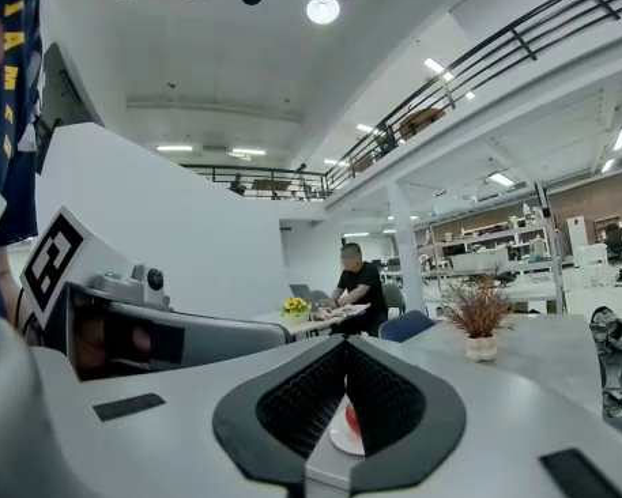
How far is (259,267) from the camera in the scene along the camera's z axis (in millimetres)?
3058

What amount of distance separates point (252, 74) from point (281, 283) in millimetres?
4774

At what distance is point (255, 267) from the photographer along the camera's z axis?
3029mm

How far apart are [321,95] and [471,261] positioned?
5143mm

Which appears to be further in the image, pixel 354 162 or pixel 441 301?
pixel 354 162

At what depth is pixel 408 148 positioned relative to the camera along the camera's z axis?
2.689 m

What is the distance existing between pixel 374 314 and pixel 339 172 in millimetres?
4163

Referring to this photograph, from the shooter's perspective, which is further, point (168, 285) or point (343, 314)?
point (168, 285)

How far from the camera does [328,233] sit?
574.7 cm

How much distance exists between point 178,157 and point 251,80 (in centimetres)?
322.1

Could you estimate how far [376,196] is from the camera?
423.8 cm

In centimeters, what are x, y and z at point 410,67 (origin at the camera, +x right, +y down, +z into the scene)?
(189.7, -375.0, 300.4)

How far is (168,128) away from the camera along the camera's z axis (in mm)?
5006

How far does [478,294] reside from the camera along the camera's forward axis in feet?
1.448

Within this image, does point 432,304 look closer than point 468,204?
No

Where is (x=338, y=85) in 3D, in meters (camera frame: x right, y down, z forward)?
(0.513, -3.854, 3.994)

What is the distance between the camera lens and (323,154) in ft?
19.894
